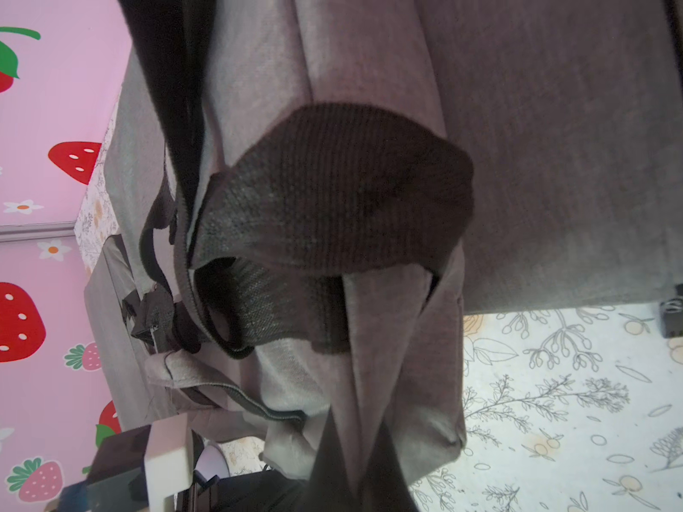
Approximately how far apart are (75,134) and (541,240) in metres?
0.785

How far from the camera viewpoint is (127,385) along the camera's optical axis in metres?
0.600

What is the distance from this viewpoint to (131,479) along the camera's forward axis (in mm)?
151

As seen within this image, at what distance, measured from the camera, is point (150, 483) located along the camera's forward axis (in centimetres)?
15.5

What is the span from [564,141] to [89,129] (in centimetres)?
76.6

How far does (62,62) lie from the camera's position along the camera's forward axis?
453mm

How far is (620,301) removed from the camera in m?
0.110

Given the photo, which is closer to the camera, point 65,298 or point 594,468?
point 594,468

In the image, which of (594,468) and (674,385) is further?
(594,468)

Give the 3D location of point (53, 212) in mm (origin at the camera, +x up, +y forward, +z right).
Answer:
(101, 745, -715)

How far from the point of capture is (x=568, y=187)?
101 millimetres

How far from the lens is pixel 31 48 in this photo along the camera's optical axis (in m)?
0.424

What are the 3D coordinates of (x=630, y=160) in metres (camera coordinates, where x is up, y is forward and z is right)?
(0.029, 0.089, 0.095)

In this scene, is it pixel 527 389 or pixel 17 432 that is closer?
pixel 527 389

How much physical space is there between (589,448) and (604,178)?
0.151m

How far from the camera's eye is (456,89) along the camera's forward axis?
114mm

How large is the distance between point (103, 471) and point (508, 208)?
0.225 metres
